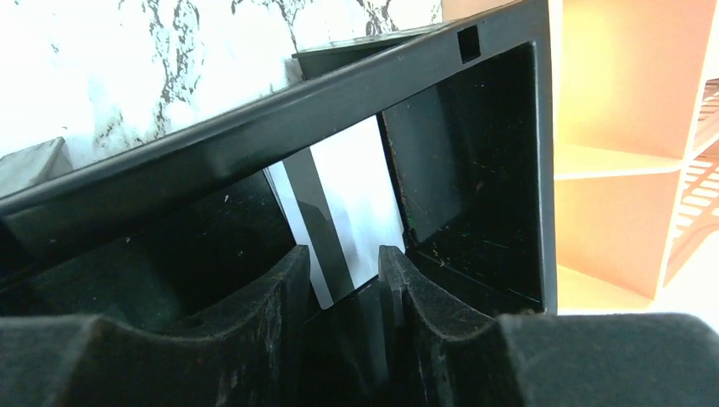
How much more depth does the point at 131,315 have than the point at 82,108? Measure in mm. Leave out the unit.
21
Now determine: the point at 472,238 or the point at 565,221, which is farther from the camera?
point at 565,221
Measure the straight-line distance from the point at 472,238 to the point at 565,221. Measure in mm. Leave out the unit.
109
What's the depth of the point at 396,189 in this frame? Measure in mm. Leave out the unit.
178
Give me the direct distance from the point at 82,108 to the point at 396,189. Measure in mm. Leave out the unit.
124
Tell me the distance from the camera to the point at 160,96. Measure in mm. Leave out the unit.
117
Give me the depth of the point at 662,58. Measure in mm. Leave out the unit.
162
